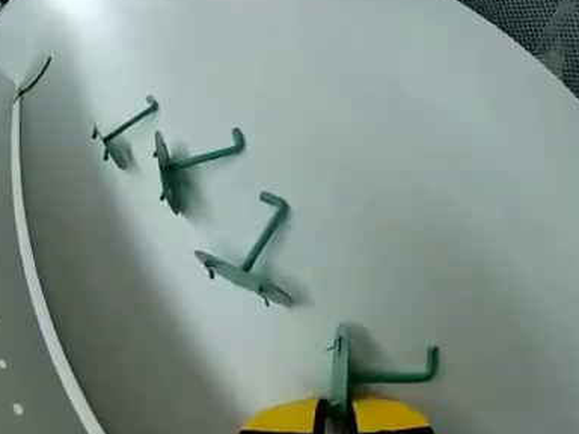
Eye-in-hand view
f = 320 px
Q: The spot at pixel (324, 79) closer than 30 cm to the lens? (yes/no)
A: Yes.
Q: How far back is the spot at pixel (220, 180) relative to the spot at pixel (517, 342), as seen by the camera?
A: About 5.0 cm.
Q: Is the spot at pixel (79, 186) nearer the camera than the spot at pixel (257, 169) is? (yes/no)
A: No.
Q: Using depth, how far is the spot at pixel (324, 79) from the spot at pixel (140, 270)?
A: About 13.9 cm.
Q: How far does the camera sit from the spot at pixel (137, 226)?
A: About 15.8 cm.
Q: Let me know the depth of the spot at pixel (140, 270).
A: About 15.0 cm.
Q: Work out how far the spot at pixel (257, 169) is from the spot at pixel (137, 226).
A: About 7.1 cm.
